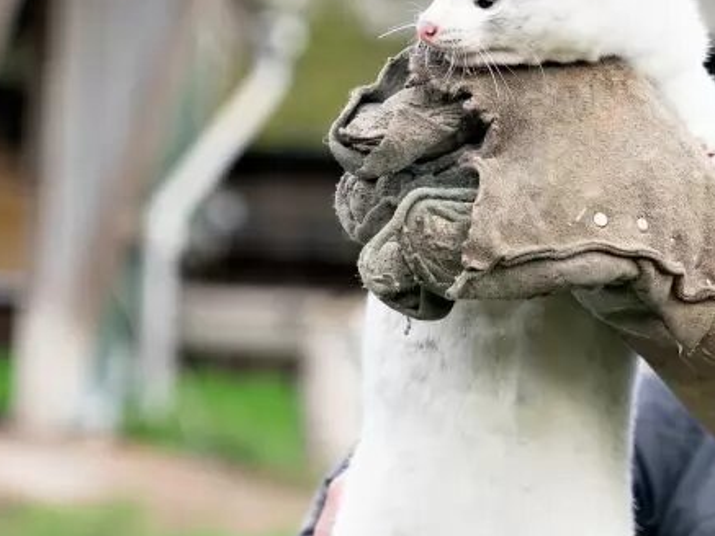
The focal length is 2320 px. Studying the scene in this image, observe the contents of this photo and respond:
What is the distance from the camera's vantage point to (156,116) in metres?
12.6

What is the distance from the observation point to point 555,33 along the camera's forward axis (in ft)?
7.39

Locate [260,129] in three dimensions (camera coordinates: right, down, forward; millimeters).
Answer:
(-603, -869, 14648)

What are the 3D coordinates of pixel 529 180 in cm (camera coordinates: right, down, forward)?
(15, -8, 207)

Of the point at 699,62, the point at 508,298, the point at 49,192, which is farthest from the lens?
the point at 49,192

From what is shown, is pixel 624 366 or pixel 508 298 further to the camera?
pixel 624 366

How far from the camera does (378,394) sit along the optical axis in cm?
249

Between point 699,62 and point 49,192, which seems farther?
point 49,192

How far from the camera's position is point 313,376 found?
12.5 meters

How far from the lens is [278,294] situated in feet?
47.9

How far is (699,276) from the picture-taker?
2.09 metres

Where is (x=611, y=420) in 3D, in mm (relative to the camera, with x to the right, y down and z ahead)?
(271, 164, 2468)

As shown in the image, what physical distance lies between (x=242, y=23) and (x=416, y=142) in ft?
40.1

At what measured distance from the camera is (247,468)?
1251 cm

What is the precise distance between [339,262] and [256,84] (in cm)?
188

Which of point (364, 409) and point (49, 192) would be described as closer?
point (364, 409)

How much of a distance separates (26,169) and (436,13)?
13.3 meters

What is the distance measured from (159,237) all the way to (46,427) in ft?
4.44

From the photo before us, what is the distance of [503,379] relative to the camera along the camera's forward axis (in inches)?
93.4

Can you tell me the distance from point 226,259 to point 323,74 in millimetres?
1789

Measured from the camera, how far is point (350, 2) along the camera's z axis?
14.6m

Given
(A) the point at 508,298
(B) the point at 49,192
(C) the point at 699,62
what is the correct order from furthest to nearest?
(B) the point at 49,192 > (C) the point at 699,62 > (A) the point at 508,298

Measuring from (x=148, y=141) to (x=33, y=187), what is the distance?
2.20 m
